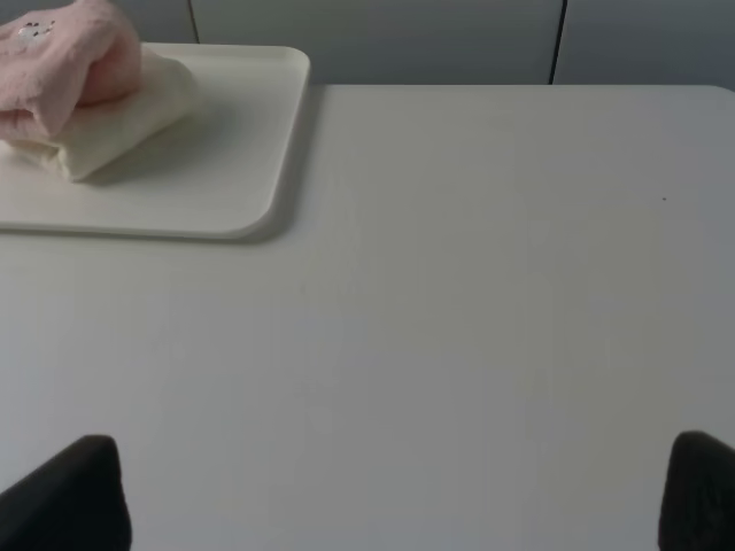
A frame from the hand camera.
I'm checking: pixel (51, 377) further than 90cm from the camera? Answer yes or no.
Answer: No
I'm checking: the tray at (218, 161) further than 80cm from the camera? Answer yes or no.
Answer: No
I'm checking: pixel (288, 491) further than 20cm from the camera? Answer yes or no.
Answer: Yes
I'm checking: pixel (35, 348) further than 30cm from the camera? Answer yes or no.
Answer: Yes
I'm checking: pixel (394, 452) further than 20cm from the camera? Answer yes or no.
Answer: Yes
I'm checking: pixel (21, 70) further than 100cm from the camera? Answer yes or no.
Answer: No
